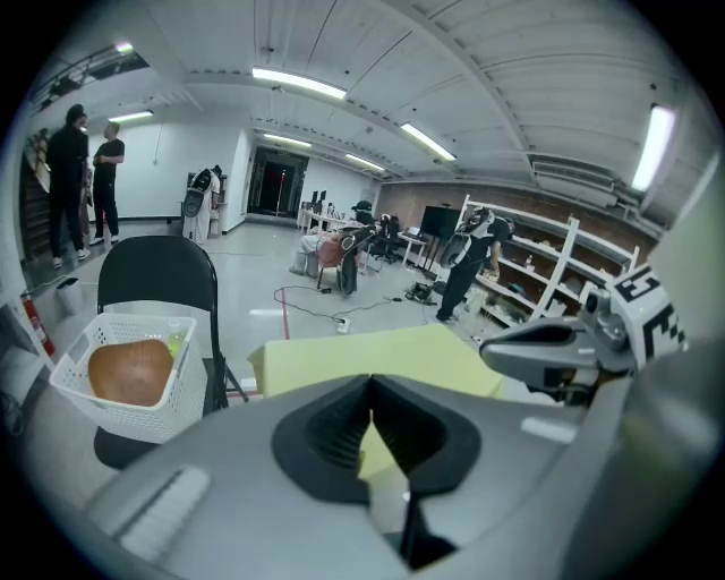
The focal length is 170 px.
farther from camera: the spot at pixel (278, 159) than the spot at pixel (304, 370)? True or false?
True
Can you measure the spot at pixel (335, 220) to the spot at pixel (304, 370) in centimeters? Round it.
308 centimetres
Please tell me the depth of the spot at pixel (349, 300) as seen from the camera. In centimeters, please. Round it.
Roughly 193 centimetres from the viewpoint.
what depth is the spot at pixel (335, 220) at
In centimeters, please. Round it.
311 centimetres, roughly.
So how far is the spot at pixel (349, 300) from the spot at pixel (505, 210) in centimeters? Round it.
301 centimetres or so.
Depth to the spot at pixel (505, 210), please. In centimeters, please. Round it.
Depth: 233 centimetres.
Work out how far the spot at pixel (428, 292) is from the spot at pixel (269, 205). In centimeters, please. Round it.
~547 centimetres
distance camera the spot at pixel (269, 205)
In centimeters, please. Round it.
That's 477 centimetres.
